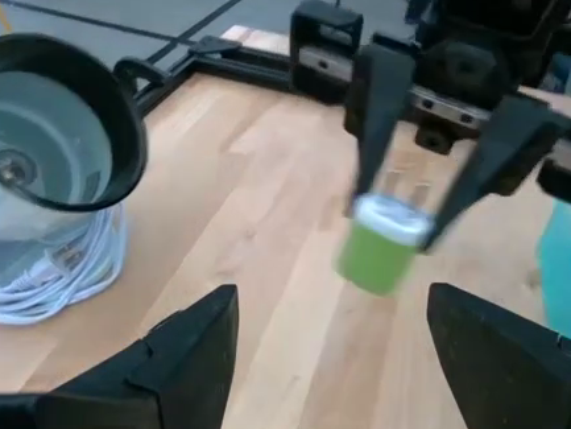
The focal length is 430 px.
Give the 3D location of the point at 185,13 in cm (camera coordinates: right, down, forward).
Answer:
(-68.8, -137.7, 296.4)

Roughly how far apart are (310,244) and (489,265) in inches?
6.65

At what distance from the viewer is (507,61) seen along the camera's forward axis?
8.15 inches

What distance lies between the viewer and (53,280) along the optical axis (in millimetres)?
331

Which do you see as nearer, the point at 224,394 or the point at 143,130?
the point at 224,394

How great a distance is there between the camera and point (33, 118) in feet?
0.984

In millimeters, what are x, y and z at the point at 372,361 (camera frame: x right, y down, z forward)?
(66, 112, 322)

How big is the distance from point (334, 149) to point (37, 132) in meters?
0.312

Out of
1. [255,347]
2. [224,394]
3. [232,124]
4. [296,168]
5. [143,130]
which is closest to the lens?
[224,394]

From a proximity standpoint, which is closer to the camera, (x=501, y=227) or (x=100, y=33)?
(x=501, y=227)

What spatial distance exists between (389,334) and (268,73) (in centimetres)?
41.3

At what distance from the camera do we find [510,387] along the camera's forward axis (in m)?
0.072

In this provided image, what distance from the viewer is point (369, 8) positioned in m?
2.857

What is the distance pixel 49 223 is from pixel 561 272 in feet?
1.265

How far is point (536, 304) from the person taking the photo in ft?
1.200

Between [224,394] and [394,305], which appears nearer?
[224,394]

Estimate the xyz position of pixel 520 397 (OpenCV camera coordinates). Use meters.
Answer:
(0.039, 0.031, 0.069)

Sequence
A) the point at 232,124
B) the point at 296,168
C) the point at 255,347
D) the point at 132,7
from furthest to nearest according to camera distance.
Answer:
the point at 132,7, the point at 232,124, the point at 296,168, the point at 255,347

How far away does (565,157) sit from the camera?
204mm

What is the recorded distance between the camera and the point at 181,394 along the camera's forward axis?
0.067 metres

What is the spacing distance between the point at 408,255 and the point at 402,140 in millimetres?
382

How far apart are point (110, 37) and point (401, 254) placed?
2.941m

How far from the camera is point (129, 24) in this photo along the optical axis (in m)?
2.796
